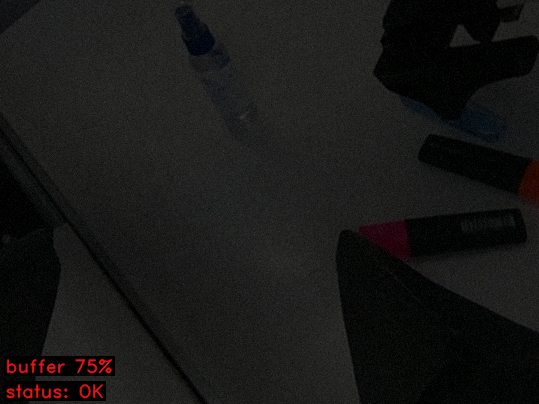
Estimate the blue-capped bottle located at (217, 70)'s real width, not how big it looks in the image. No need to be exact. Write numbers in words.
Three centimetres.
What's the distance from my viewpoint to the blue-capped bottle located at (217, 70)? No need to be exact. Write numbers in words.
Forty-six centimetres.
